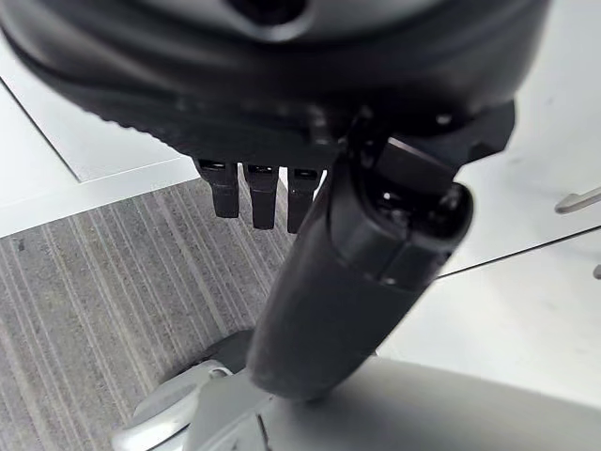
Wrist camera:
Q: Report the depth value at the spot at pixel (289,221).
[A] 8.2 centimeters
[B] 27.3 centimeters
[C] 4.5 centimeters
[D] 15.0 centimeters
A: [D]
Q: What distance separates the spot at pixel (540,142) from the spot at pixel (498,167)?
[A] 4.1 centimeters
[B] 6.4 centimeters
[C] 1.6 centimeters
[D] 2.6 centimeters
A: [A]
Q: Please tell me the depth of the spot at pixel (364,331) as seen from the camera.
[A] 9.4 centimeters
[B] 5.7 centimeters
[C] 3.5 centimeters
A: [B]
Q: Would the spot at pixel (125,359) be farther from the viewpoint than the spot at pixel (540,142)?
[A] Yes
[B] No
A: [A]
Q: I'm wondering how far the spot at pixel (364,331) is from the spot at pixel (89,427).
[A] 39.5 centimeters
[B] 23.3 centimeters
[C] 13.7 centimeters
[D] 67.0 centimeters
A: [D]
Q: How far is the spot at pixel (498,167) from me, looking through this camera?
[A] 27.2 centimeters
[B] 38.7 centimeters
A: [A]
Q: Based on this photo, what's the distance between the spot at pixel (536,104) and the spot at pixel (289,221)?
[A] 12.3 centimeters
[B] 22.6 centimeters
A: [B]
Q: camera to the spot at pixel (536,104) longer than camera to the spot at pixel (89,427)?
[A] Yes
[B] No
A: [B]
